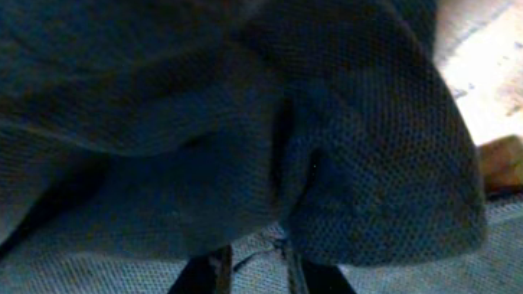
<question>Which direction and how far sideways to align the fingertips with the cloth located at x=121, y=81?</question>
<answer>Left: 21 millimeters</answer>
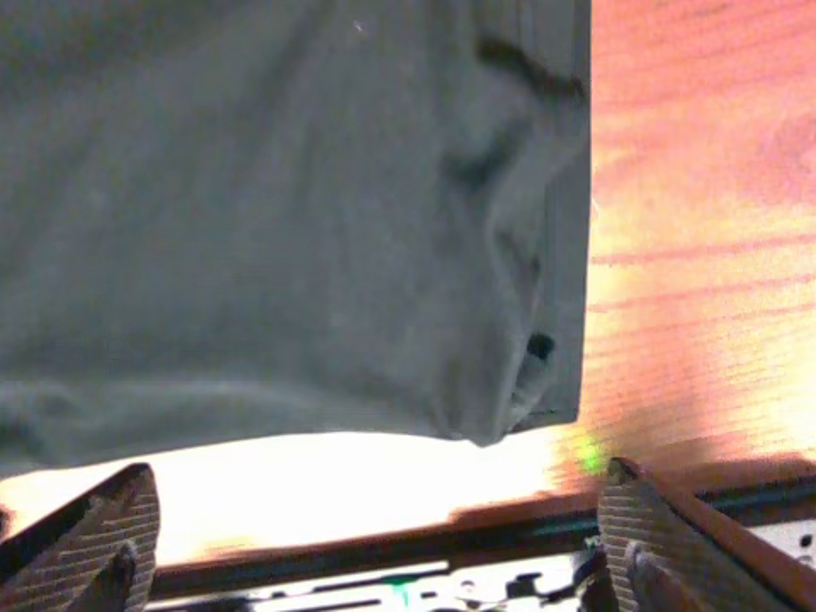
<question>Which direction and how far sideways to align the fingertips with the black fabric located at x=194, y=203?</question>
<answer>Left: 78 millimeters</answer>
